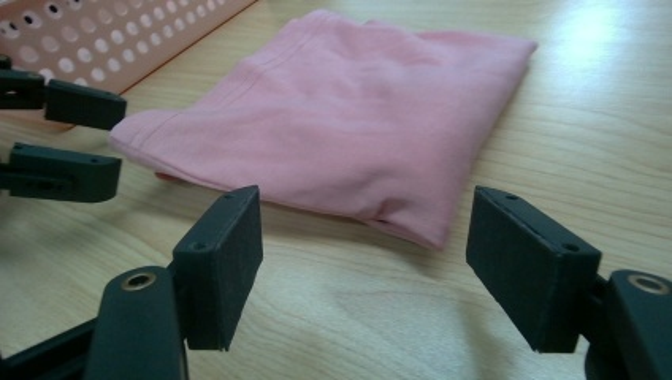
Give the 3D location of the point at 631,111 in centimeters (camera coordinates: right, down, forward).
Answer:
(14.1, -3.8, 16.2)

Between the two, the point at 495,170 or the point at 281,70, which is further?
the point at 281,70

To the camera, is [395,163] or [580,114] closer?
[395,163]

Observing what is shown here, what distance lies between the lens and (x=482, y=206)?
0.092 metres

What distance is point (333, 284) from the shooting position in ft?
0.422

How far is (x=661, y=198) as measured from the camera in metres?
0.128

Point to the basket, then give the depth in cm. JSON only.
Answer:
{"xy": [102, 40], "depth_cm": 26.7}

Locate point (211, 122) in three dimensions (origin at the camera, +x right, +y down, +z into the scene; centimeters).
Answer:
(-5.8, -3.3, 16.3)

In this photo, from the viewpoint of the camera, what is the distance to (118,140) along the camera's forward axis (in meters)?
0.157

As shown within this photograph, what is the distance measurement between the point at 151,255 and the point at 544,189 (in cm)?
17.2

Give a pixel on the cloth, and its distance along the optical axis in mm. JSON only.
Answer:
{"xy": [357, 119], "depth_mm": 153}

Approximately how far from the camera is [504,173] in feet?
0.493

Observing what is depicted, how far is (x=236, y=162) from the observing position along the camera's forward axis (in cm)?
15.1

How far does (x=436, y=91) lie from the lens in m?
0.155

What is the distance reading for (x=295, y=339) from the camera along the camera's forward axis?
0.384 ft

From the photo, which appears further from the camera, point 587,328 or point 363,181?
point 363,181

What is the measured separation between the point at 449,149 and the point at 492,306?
0.056 meters

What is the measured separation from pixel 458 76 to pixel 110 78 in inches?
10.57

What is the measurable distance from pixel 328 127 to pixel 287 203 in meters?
0.037
